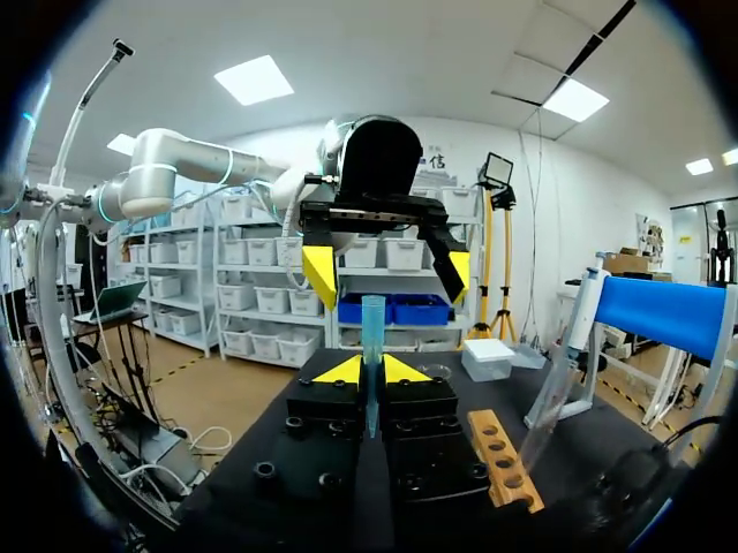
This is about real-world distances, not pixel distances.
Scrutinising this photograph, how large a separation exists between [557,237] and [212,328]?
404.5 centimetres

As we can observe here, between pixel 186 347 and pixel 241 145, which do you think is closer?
pixel 186 347

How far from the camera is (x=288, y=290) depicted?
1968 mm

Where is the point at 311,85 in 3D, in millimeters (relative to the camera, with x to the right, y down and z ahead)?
(-582, -1731, 1749)

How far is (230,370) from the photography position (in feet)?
5.994

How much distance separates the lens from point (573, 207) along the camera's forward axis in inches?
85.23

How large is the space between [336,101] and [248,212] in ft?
4.659

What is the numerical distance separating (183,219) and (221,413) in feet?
6.553

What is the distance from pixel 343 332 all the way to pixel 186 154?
1.906 m

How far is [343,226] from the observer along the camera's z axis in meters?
0.207

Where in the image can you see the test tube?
(373, 327)

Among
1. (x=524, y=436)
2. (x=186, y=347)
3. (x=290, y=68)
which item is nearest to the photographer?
(x=524, y=436)

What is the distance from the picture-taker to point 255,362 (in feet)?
6.784

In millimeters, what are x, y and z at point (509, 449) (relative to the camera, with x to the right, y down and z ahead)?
(144, 191, 175)

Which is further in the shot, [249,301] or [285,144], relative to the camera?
[285,144]

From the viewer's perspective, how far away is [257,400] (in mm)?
1468

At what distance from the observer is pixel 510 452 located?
171 mm

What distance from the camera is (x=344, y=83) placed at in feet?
5.728
